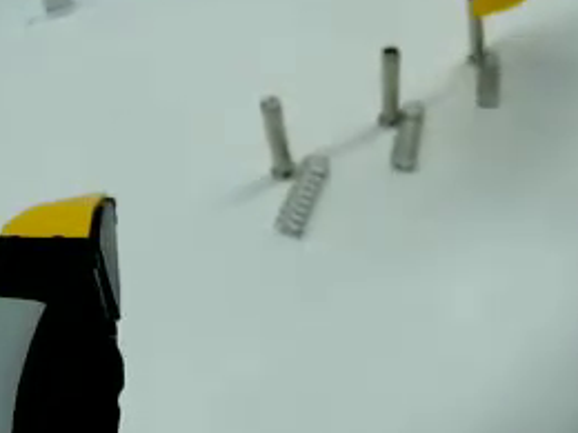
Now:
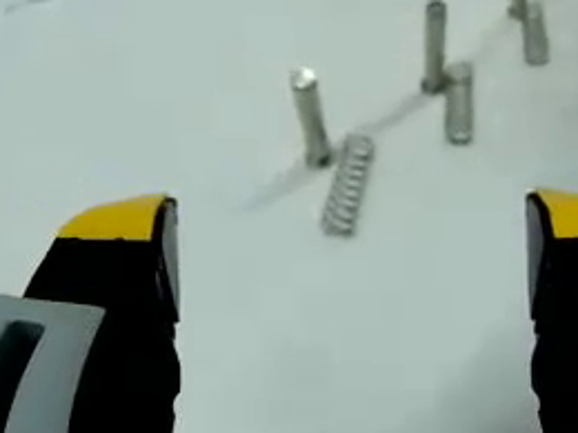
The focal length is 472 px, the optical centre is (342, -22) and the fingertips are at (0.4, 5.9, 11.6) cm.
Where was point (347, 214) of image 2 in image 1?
[299, 220]
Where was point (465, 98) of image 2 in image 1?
[414, 132]
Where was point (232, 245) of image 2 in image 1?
[200, 237]
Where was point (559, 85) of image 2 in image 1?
[505, 125]
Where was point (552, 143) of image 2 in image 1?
[488, 175]
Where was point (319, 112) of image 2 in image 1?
[283, 133]
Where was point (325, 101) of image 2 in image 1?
[290, 124]
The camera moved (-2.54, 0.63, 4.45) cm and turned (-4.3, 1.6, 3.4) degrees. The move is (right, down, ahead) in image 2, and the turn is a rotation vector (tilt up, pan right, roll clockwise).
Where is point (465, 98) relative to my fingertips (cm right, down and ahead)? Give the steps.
Same point in image 1: (414, 132)
Lens distortion: small
Corrected for the turn = (414, 132) rotated by (4.3, -1.6, -3.4) degrees = (407, 89)
Parallax in x = 407 - 465 = -58 px
Pixels from centre = 407 - 342 = 65 px
Depth = (focal length * move right - pixels from centre * move ahead) / parallax = (472 * (-2.54) - 65 * 4.45) / (-58) = (-1198.88 - 289.25) / (-58) = -1488.13 / (-58) = 25.7 cm
Right of the camera ≈ 7.0 cm
Down from the camera ≈ 6.9 cm
From the fingertips = (right, down, depth) - fingertips = (7.0, 6.9, 25.7) - (0.4, 5.9, 11.6) = (6.6, 1.0, 14.1) cm
Between the fingers? no
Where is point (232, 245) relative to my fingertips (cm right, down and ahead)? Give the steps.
Same point in image 1: (200, 237)
Lens distortion: too large to triangulate
Estimated depth ≈ 19.0 cm
Right of the camera ≈ -5.1 cm
Down from the camera ≈ 12.4 cm
From the fingertips = (right, down, depth) - fingertips = (-5.1, 12.4, 19.0) - (0.4, 5.9, 11.6) = (-5.5, 6.5, 7.4) cm
Between the fingers? no
